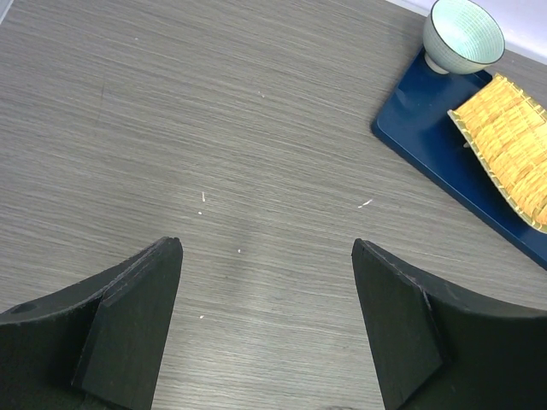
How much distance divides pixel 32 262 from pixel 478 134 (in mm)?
526

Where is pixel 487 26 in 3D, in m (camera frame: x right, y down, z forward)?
(0.293, -0.247, 0.456)

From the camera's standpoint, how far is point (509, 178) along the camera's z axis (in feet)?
1.49

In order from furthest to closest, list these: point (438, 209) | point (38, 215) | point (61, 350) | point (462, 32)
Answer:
point (462, 32) > point (438, 209) > point (38, 215) > point (61, 350)

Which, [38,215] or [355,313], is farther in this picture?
[355,313]

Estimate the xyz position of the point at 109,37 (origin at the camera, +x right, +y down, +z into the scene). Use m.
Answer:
(-0.183, -0.189, 0.370)

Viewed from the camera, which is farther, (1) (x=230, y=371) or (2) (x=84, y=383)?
(1) (x=230, y=371)

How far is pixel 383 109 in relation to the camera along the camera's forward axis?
1.393 feet

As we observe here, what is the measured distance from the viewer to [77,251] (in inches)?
12.02

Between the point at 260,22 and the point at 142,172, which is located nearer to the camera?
the point at 142,172

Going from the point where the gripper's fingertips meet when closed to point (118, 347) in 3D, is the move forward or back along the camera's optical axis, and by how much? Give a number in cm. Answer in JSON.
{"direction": "back", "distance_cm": 6.1}

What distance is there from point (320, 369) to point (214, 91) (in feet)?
1.05

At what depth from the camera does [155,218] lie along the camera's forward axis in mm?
331

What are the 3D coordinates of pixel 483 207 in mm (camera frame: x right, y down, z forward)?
(274, 2, 436)

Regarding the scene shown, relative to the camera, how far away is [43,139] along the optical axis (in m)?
0.32

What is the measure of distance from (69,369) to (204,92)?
14.01 inches

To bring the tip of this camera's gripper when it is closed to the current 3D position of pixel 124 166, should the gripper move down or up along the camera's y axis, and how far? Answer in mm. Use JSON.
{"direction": "up", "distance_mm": 58}

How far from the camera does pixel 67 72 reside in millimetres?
347

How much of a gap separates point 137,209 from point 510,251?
45.7 cm

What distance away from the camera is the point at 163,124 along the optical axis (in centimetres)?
35.8

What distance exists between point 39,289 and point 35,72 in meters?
0.22

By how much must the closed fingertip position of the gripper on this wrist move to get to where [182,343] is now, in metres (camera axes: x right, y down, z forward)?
(-0.081, 0.108, 0.157)

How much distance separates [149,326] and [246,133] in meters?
0.30

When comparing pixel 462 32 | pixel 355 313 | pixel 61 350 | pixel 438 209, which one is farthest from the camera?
pixel 462 32

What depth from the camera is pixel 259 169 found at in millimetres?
372

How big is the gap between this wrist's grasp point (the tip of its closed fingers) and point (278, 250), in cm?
20.6

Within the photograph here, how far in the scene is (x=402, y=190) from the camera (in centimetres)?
41.4
